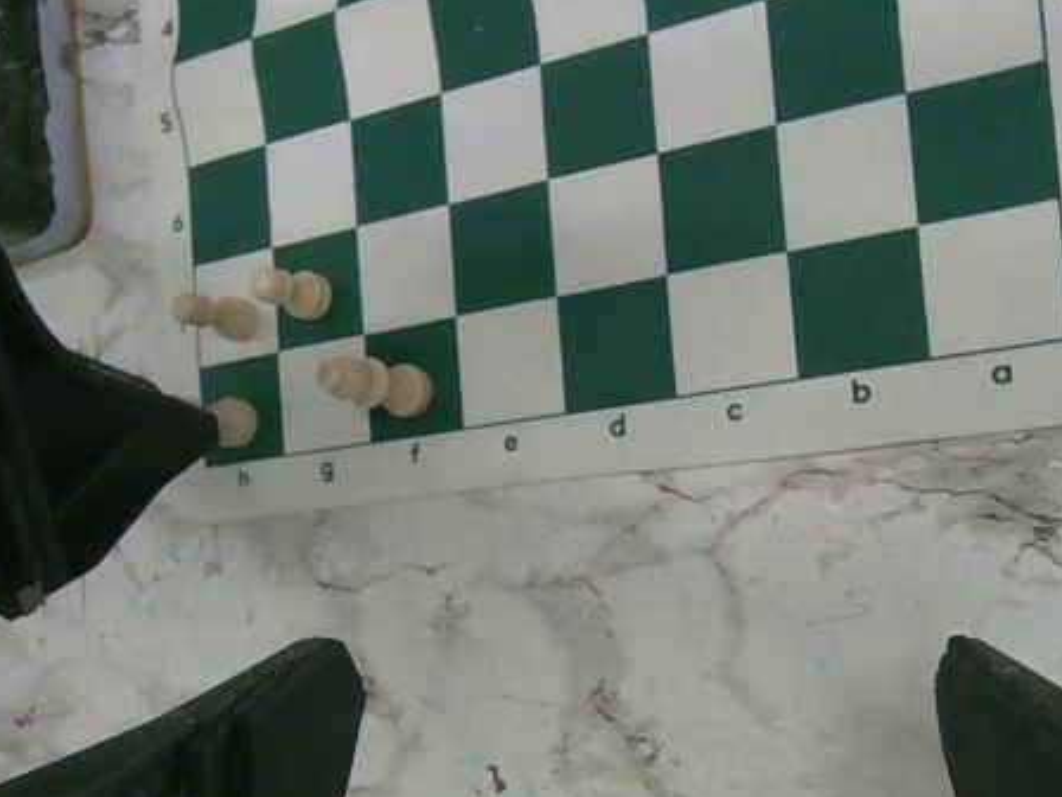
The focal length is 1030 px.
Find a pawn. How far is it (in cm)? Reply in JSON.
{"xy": [299, 292], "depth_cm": 34.7}
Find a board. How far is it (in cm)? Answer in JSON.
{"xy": [719, 198], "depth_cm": 30.1}
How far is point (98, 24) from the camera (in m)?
0.39
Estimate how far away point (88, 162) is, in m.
0.40
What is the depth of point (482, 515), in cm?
33.2
